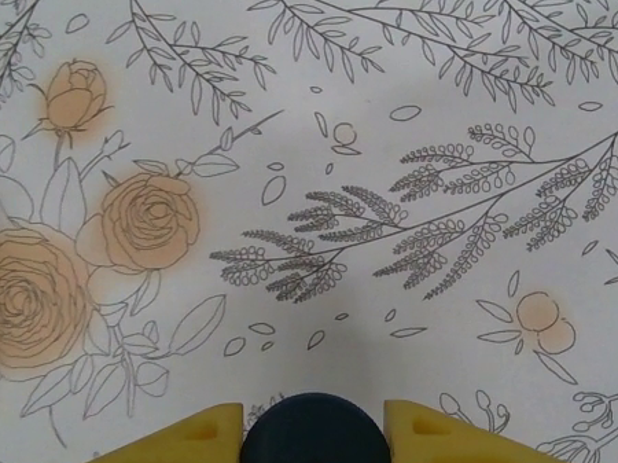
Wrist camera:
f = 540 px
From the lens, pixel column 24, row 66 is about 14.5 centimeters away.
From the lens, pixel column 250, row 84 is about 14.2 centimeters away.
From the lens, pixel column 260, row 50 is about 14.2 centimeters away.
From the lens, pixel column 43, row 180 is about 14.4 centimeters away.
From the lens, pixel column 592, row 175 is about 13.7 centimeters away.
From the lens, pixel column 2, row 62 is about 14.5 centimeters away.
